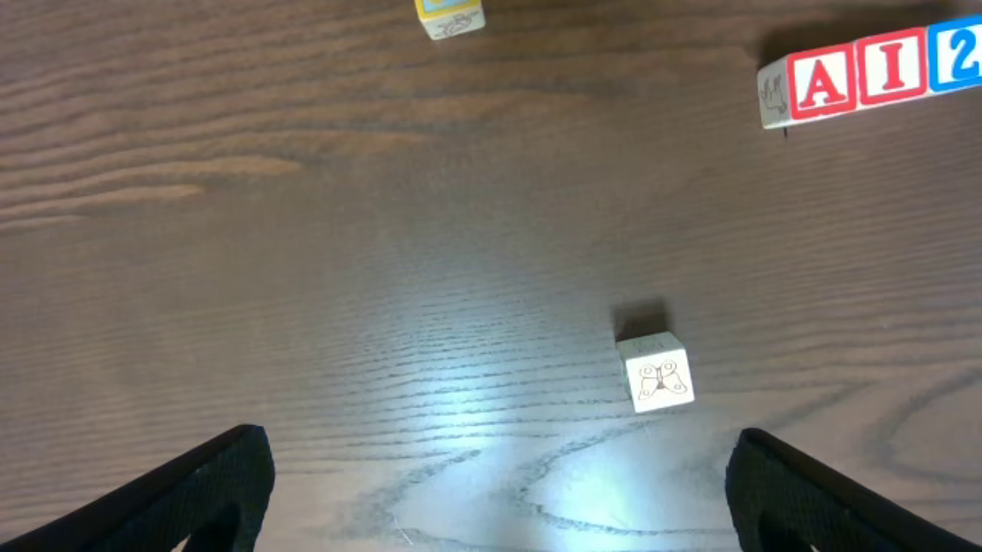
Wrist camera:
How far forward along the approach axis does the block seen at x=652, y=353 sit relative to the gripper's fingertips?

Looking down the gripper's axis, the fingertips are behind the block seen at x=652, y=353 by 5.3 in.

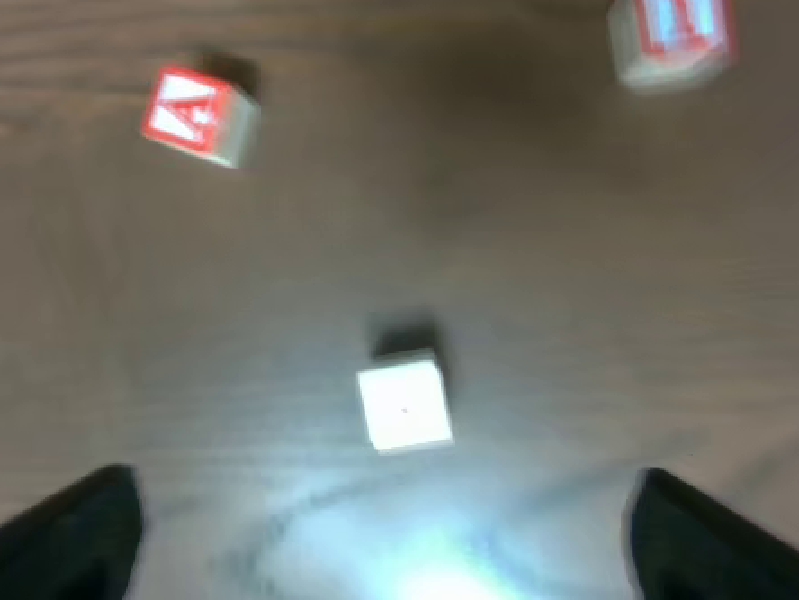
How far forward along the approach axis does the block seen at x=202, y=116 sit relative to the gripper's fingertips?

Looking down the gripper's axis, the fingertips are behind the block seen at x=202, y=116 by 6.5 in.

